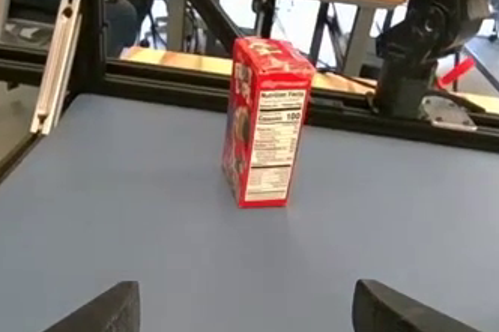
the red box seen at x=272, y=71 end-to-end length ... 0.132 m
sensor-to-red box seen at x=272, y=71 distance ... 0.344 m
